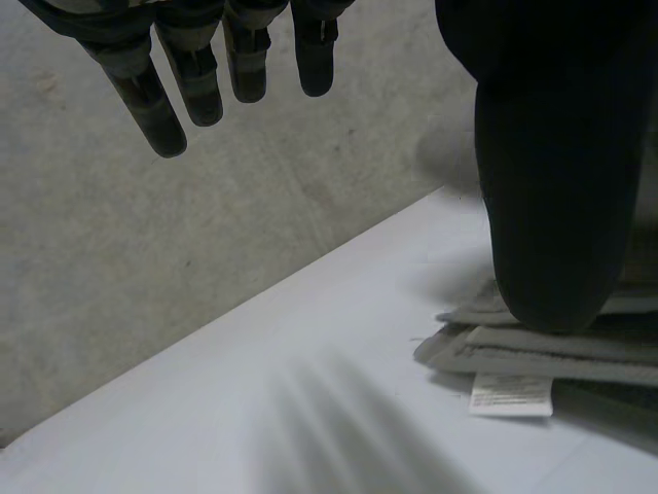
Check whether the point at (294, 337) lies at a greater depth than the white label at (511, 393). yep
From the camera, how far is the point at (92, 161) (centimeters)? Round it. 58cm
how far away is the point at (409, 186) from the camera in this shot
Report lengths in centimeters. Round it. 76cm
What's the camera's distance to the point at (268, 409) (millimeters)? 322mm
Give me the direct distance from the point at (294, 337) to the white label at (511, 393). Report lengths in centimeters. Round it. 26cm
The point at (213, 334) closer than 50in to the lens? yep
